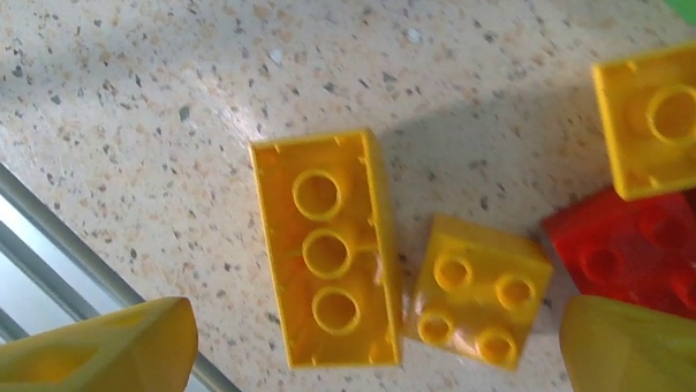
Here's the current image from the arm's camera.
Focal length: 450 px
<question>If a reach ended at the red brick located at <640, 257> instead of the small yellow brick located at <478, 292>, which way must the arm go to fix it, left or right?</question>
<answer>Left</answer>
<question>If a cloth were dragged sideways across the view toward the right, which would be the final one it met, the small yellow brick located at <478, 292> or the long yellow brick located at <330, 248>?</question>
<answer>The small yellow brick</answer>
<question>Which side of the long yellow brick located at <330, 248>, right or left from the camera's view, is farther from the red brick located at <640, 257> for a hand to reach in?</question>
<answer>Left</answer>
